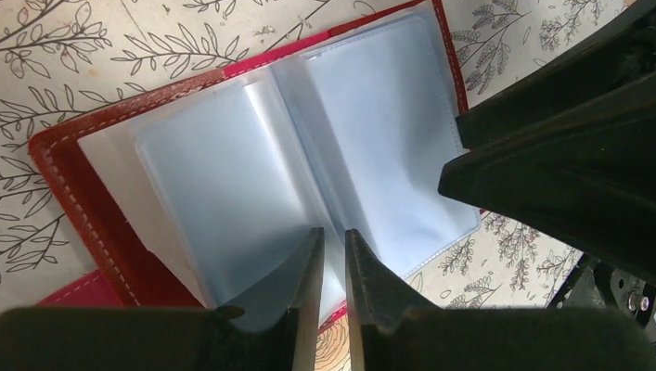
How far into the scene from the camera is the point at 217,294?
129mm

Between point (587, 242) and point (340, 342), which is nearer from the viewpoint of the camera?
point (587, 242)

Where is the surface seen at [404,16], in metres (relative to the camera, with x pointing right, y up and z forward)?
(0.031, 0.068, 0.160)

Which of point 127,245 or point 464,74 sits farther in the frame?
point 464,74

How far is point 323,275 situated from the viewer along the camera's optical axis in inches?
5.89

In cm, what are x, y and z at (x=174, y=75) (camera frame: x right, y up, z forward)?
(-4.8, 3.5, 12.8)

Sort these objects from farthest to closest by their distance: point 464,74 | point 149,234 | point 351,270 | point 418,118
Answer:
point 464,74
point 418,118
point 149,234
point 351,270

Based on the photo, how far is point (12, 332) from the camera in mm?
33

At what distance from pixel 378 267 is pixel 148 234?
7.2cm

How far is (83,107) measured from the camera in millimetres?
117

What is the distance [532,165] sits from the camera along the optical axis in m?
0.12

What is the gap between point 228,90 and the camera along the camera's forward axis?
130 millimetres

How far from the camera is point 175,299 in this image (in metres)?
0.13

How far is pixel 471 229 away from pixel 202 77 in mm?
131

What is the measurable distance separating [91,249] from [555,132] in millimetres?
141

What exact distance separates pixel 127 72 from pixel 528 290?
220mm

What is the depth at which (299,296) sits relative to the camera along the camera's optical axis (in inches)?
3.29

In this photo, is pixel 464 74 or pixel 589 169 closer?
pixel 589 169

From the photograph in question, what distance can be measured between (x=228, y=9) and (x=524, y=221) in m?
0.12

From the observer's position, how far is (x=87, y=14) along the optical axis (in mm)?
116

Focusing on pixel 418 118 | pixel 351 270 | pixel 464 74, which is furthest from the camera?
pixel 464 74

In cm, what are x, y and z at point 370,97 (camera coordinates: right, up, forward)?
(1.6, 3.3, 15.2)

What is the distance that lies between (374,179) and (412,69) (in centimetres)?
4.8
